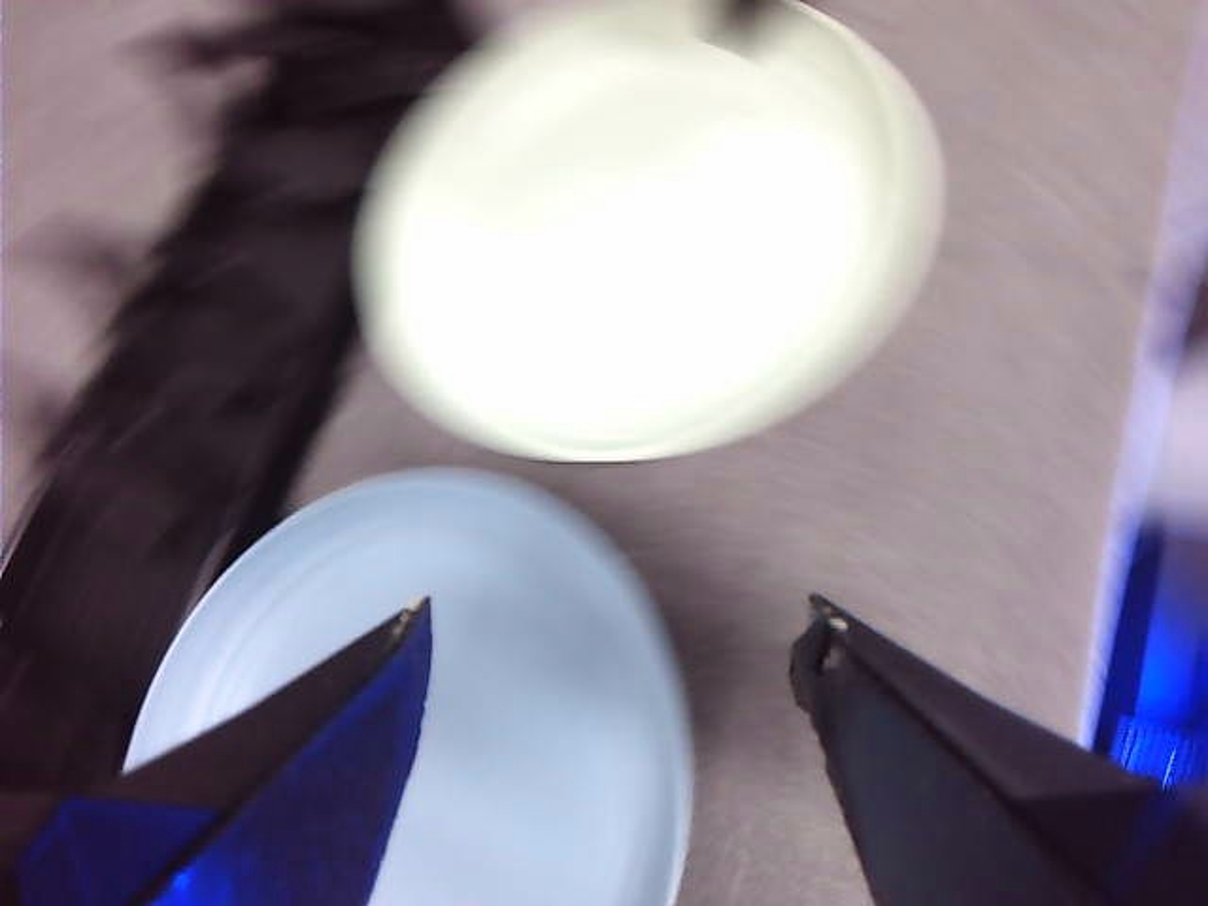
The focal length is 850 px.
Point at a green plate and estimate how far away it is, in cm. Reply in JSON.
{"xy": [642, 227], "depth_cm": 33.2}
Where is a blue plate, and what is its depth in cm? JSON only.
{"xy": [512, 701], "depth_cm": 29.3}
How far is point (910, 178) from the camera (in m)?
0.305
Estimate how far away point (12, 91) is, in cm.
49.6
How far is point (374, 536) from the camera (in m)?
0.327
